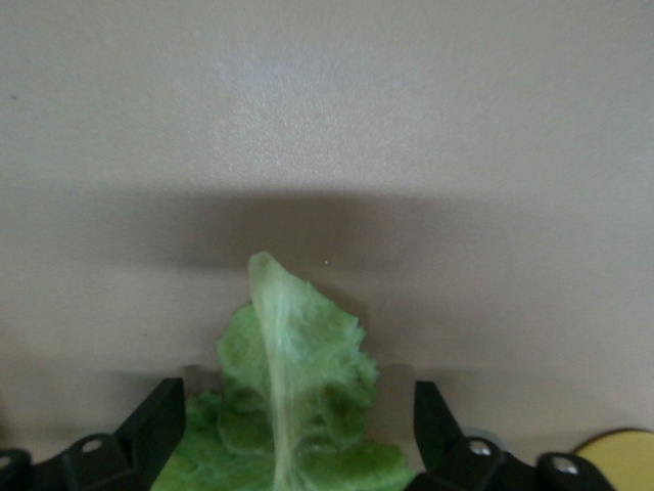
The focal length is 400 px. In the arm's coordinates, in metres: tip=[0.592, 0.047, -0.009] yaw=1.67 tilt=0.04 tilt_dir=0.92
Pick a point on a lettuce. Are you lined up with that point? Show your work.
Lettuce: at (282, 429)
Where the gripper would land: (303, 391)
Offset right in the image: about -0.006 m
Offset up in the image: about 0.001 m
Image right, in the arm's axes = (cos(yaw), sin(yaw)) = (cos(1.67), sin(1.67)) = (-0.099, 0.995)
Image up, in the arm's axes = (-sin(yaw), cos(yaw)) = (-0.995, -0.099)
Move = offset right * image right + offset up * image up = -0.006 * (-0.099, 0.995) + 0.001 * (-0.995, -0.099) = (0.000, -0.006) m
Goal = tip + move = (0.592, 0.047) + (0.000, -0.006) = (0.592, 0.041) m
Distance to move = sqrt(0.000^2 + (-0.006)^2) = 0.006 m
Lined up (within 0.02 m)? 0.006 < 0.02, so yes
